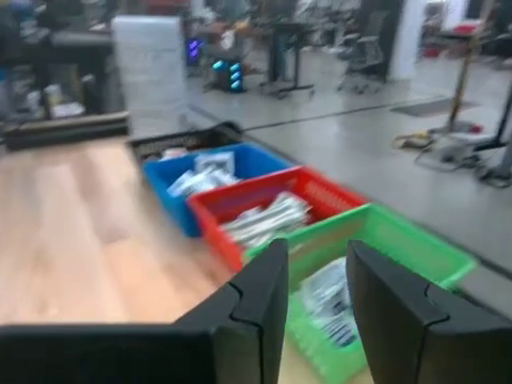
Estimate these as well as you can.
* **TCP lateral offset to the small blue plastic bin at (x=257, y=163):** Left by 50 millimetres
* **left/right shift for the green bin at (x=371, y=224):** Right by 75 millimetres
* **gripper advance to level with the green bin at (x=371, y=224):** 216 millimetres
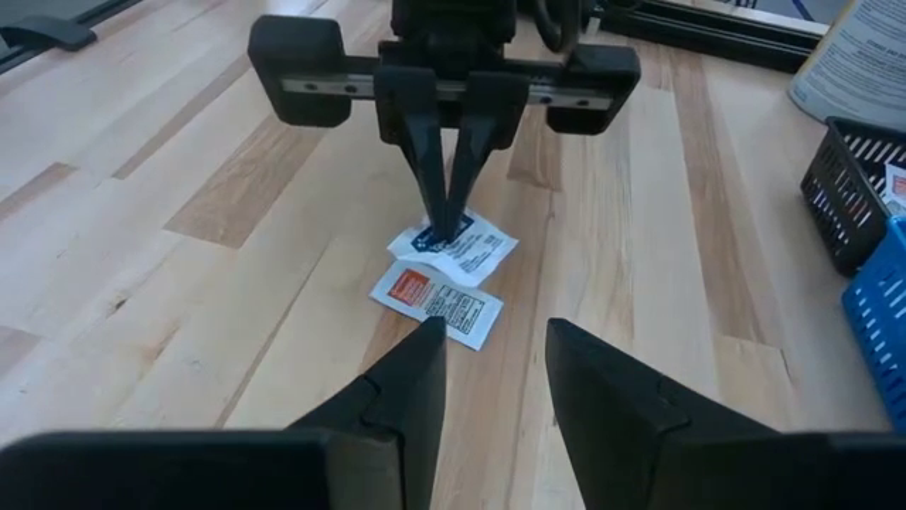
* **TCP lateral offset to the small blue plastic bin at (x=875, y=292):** Right by 218 millimetres
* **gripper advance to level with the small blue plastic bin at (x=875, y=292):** 129 millimetres
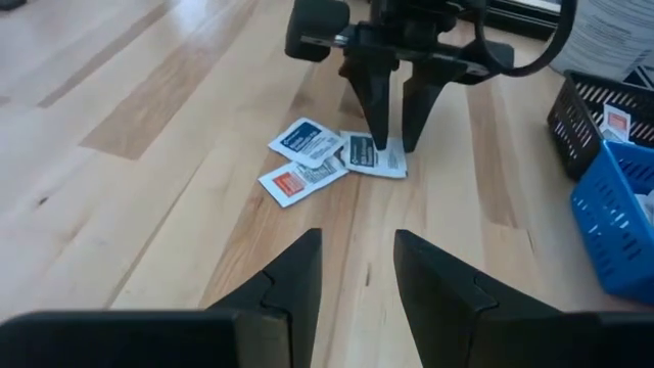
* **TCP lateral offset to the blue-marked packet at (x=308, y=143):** Left by 27 millimetres
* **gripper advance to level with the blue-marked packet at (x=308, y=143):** 179 millimetres
